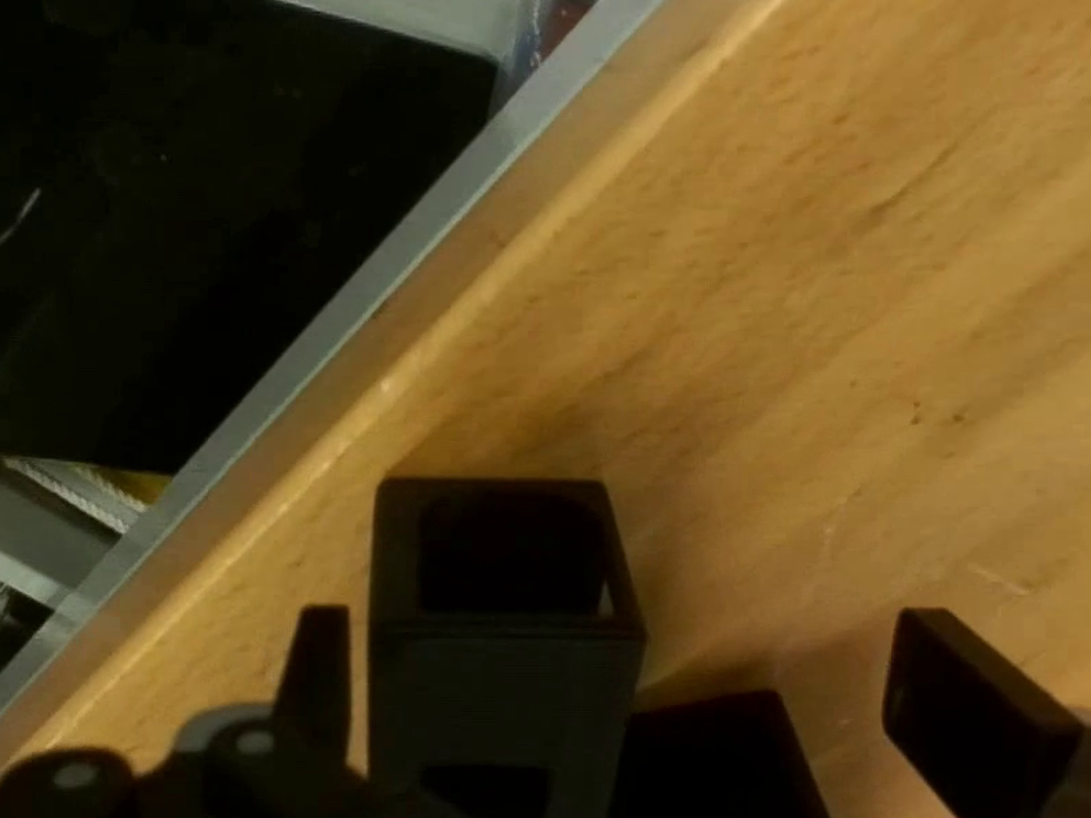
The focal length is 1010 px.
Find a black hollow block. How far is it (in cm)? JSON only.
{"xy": [492, 693], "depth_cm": 15.9}
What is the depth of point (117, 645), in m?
0.226
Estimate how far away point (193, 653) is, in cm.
22.0
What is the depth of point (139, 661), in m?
0.222
